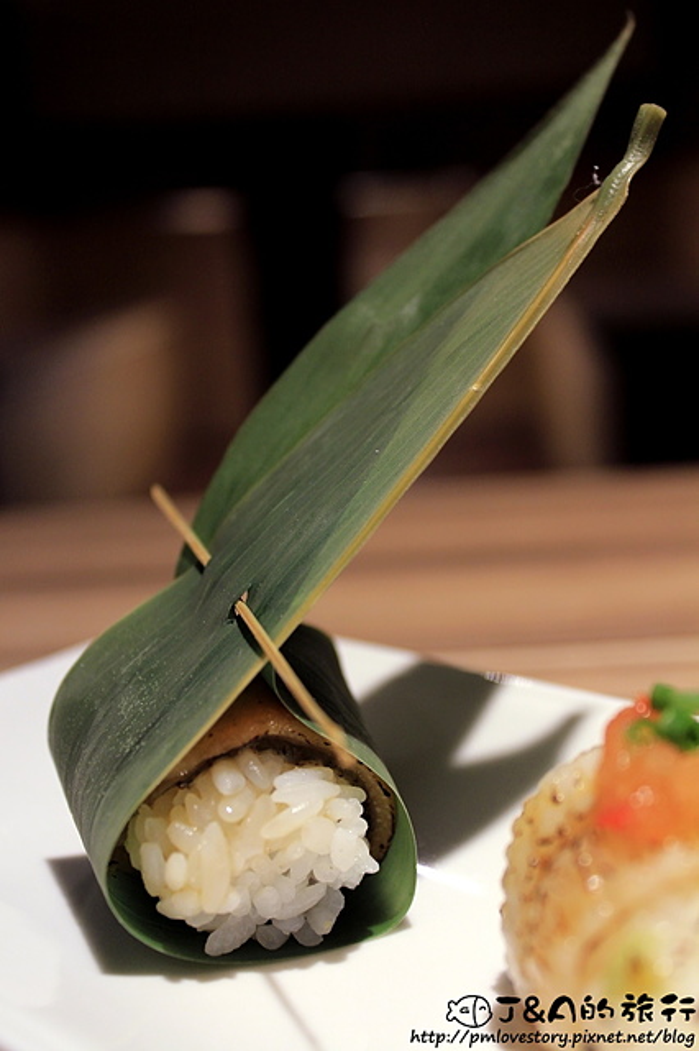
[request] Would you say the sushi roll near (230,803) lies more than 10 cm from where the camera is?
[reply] Yes
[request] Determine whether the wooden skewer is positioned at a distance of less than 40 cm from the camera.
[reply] Yes
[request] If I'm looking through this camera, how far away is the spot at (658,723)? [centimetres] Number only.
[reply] 20.3
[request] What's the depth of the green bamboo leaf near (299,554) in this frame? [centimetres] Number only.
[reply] 22.8
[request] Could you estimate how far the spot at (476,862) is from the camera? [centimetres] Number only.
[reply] 25.4
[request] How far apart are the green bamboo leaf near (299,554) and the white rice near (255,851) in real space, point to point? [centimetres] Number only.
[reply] 4.0
